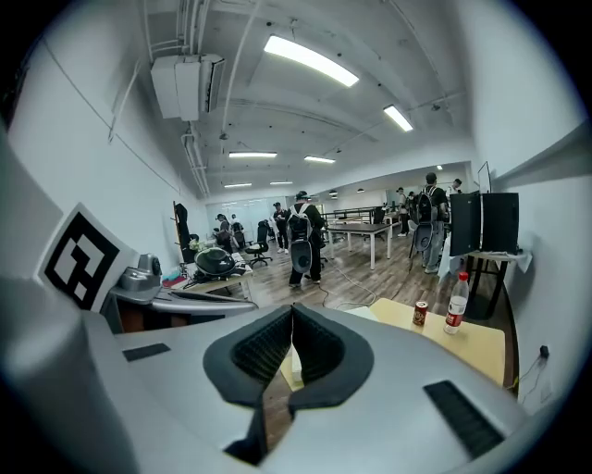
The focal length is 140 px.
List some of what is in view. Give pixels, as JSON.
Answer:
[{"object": "table", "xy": [481, 340]}]

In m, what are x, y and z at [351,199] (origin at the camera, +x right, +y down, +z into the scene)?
(2.797, -1.571, 6.179)

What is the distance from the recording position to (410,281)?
169.0cm

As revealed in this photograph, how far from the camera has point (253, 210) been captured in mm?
5642

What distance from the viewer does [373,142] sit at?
3918 mm

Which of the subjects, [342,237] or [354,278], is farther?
[342,237]

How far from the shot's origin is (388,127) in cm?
293.6

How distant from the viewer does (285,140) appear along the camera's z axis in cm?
401.4

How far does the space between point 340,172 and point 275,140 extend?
305.8 centimetres

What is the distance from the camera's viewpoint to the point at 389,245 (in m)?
2.650

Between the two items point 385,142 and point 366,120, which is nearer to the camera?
point 366,120

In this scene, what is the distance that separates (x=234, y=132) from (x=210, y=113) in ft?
3.266

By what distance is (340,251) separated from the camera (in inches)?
148.83

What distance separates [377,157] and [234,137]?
4.633 metres

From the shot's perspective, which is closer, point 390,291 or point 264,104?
point 390,291

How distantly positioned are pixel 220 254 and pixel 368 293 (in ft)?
6.307

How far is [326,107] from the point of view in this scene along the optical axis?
2.409m

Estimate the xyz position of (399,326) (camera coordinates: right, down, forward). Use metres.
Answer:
(0.438, 0.384, 0.427)
